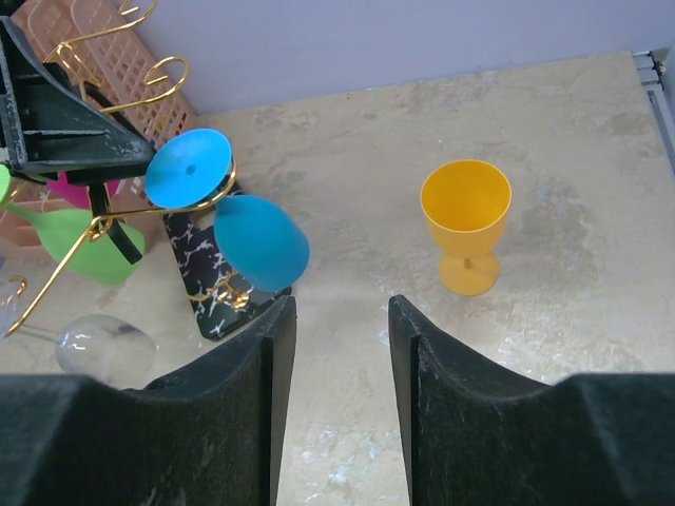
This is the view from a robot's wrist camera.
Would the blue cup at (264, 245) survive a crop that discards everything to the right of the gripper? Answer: Yes
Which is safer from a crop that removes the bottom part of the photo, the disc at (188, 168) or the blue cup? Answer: The disc
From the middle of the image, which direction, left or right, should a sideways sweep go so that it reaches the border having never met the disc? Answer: Right
